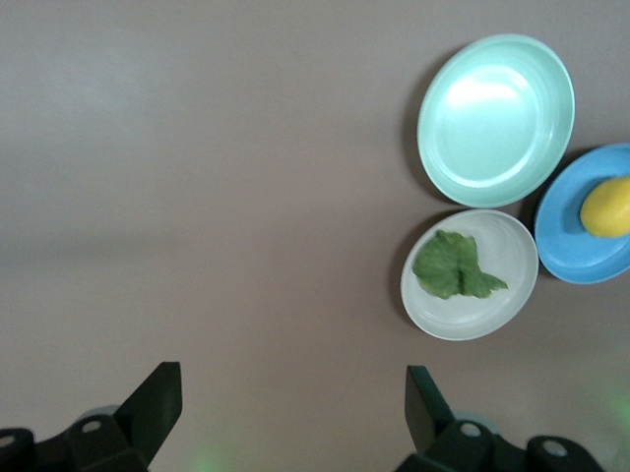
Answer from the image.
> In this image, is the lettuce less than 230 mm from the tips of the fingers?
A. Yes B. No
B
